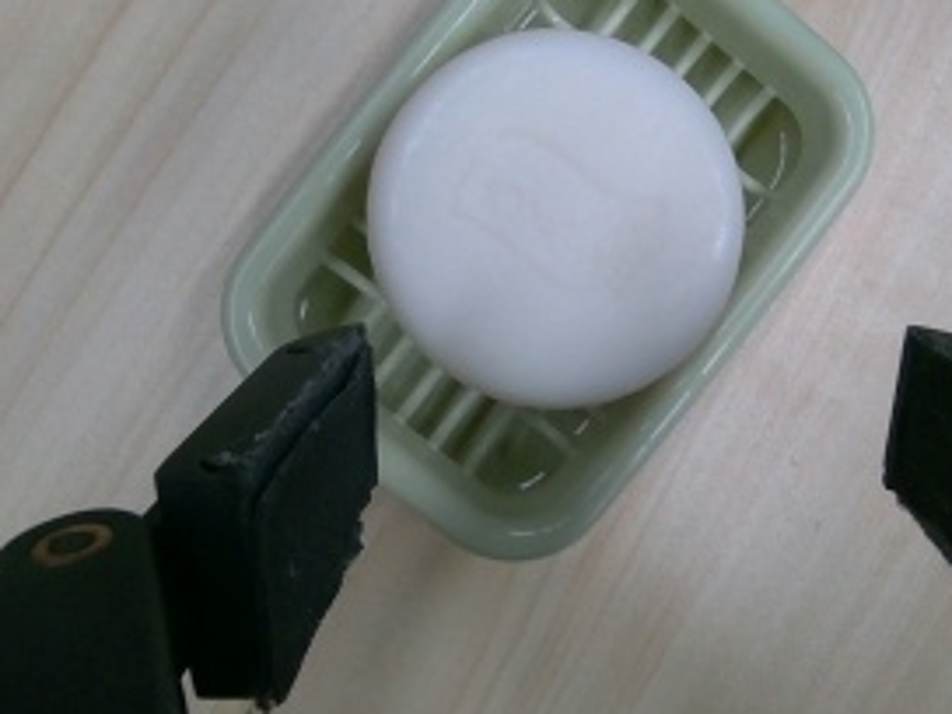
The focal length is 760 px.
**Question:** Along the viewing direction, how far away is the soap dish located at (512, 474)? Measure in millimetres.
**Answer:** ~161 mm

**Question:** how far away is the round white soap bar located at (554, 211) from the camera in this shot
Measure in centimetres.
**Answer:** ~12.4 cm

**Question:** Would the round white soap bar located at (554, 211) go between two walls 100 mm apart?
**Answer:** Yep

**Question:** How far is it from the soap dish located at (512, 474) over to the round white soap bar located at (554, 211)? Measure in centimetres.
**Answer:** ~6.3 cm

